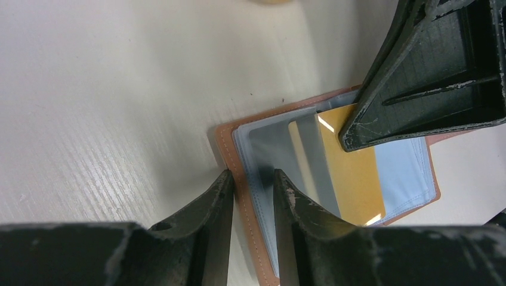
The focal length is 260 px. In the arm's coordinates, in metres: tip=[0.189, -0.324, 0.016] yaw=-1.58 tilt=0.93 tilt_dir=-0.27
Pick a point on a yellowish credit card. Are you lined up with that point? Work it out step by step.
Yellowish credit card: pixel (349, 173)
Going straight down, the gripper lands at: (253, 175)
Offset right in the picture ≈ 0.068 m
Offset up in the picture ≈ -0.001 m
Picture right, in the arm's axes = (cos(yaw), sin(yaw)) = (cos(-1.58), sin(-1.58)) = (-0.009, -1.000)
Picture up, in the arm's axes = (-sin(yaw), cos(yaw)) = (1.000, -0.009)
Move = offset right · picture right + offset up · picture up = 0.068 · (-0.009, -1.000) + (-0.001) · (1.000, -0.009) = (-0.002, -0.068) m
Goal = tip + move = (0.189, -0.324) + (-0.002, -0.068) = (0.187, -0.392) m
Length of the move = √((-0.002)² + (-0.068)²) = 0.068 m
Lined up (within 0.02 m)? 0.068 ≥ 0.02, so no
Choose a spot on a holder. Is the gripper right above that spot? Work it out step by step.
Holder: pixel (406, 173)
Going straight down, the gripper lands at: (253, 175)
Offset right in the picture ≈ 0.123 m
Offset up in the picture ≈ -0.004 m
Picture right, in the arm's axes = (cos(yaw), sin(yaw)) = (cos(-1.58), sin(-1.58)) = (-0.009, -1.000)
Picture up, in the arm's axes = (-sin(yaw), cos(yaw)) = (1.000, -0.009)
Move = offset right · picture right + offset up · picture up = 0.123 · (-0.009, -1.000) + (-0.004) · (1.000, -0.009) = (-0.005, -0.123) m
Goal = tip + move = (0.189, -0.324) + (-0.005, -0.123) = (0.184, -0.447) m
Length of the move = √((-0.005)² + (-0.123)²) = 0.123 m
Lined up (within 0.02 m)? 0.123 ≥ 0.02, so no
